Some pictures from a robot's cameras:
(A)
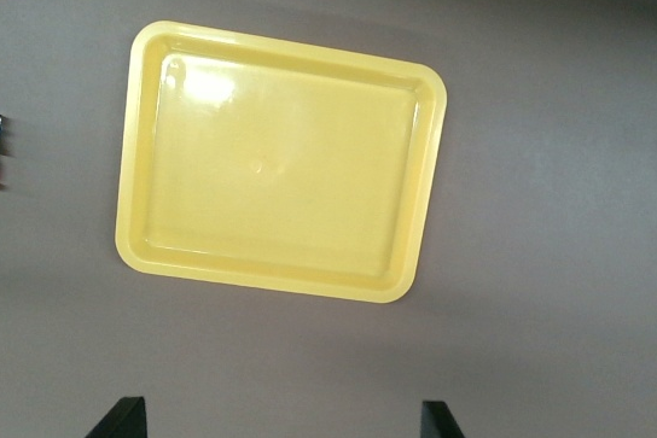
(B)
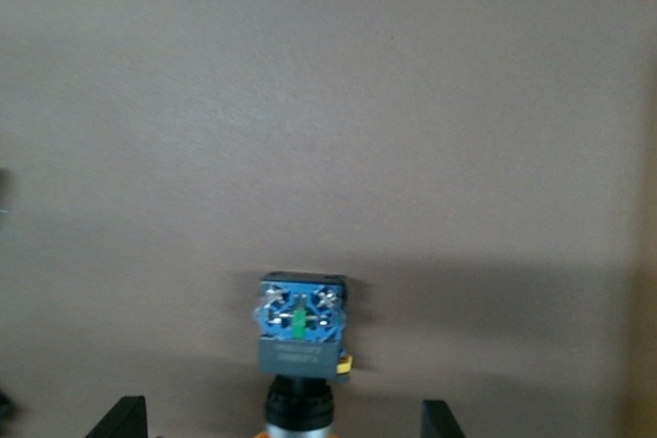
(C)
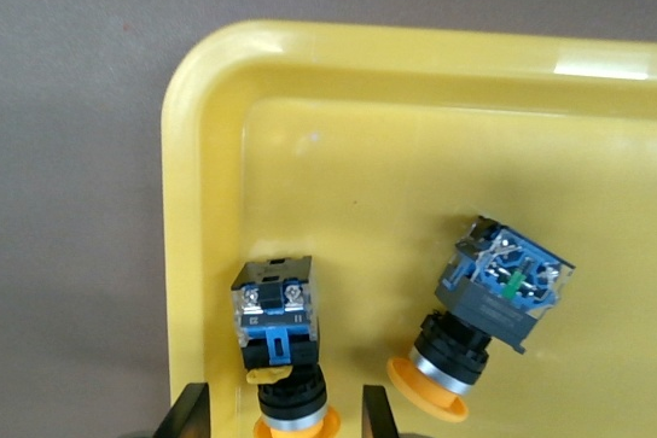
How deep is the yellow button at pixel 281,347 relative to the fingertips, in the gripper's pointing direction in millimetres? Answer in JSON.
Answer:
{"value_mm": 20}
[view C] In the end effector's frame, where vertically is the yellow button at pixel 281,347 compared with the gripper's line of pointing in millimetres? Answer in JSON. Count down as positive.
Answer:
{"down_mm": -15}
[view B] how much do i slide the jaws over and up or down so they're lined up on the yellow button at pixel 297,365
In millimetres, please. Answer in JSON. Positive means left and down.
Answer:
{"left_mm": -2, "down_mm": -7}
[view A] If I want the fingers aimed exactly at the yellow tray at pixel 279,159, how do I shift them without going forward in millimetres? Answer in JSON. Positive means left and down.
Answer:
{"left_mm": 31, "down_mm": -107}
